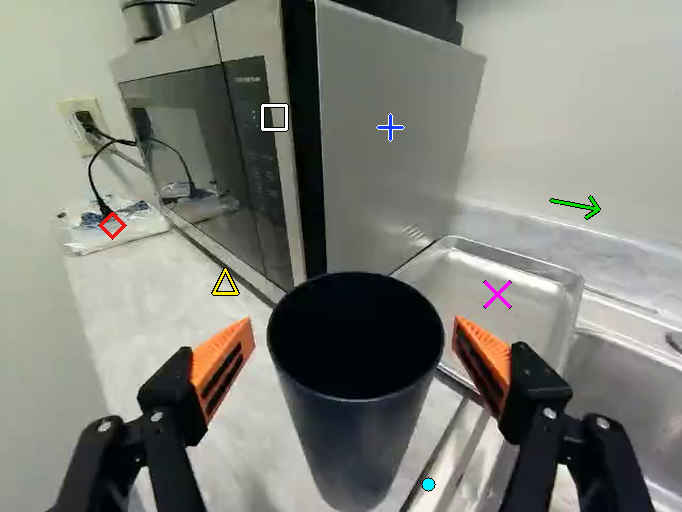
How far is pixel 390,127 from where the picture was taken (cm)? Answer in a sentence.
Pixel 390,127 sits 26.0 cm from the camera.
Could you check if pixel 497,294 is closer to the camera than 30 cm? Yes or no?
no
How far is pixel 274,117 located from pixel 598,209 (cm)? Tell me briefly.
Straight-line distance, pixel 274,117 to pixel 598,209: 50.8 cm.
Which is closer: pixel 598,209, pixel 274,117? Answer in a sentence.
Of pixel 274,117 and pixel 598,209, the one nearer the lens is pixel 274,117.
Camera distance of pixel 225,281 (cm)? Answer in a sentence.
In this image, the depth of pixel 225,281 is roughly 42.8 cm.
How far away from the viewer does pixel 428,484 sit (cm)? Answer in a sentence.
Pixel 428,484 is at a depth of 20.5 cm.
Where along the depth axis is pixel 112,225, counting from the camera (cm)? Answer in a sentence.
The depth at pixel 112,225 is 51.2 cm.
